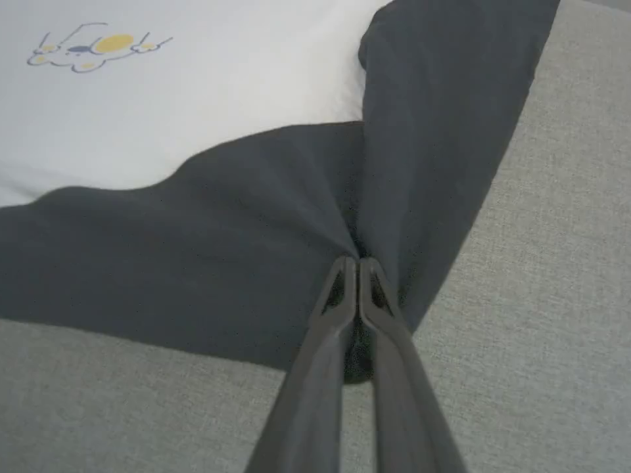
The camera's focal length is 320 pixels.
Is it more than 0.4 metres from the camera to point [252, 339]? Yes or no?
No
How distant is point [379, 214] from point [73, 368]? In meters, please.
It comes to 0.178 metres.
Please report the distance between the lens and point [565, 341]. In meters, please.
About 0.151 metres.
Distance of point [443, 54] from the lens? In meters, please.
The camera is 0.194 metres from point [443, 54].
